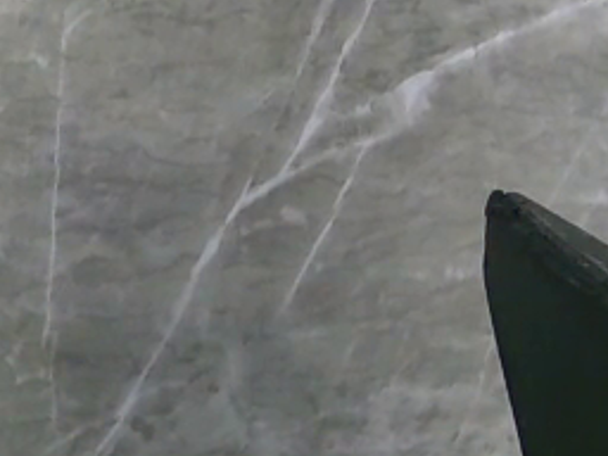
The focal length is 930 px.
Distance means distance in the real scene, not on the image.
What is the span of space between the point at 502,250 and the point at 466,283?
175 mm

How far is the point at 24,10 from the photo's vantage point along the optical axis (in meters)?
0.260

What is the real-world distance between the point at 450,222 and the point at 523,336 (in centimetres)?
18.0

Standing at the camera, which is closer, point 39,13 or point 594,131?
point 39,13

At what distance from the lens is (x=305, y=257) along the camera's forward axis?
0.981ft

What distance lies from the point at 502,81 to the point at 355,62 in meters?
0.053

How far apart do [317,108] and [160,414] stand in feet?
0.348

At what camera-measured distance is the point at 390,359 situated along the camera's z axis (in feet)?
1.030

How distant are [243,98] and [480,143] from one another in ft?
0.271

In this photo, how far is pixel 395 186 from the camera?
0.305 m

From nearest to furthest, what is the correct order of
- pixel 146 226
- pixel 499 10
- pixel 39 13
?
pixel 39 13 → pixel 146 226 → pixel 499 10

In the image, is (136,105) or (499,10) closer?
(136,105)

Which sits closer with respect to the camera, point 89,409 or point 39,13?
point 39,13

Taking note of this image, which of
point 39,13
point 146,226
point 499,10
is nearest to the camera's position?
point 39,13

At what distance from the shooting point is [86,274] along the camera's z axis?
27.9 cm

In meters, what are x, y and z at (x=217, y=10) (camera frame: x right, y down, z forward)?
(-0.026, -0.066, 0.277)

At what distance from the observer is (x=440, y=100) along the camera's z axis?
0.305 meters

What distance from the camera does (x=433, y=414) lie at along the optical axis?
12.68 inches

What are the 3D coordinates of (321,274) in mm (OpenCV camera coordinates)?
(5, 14, 302)

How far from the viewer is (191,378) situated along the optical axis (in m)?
0.294

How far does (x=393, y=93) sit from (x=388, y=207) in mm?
37

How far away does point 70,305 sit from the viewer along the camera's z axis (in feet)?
0.916

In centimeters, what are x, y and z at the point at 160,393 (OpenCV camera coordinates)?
(-4.4, 5.0, 29.2)
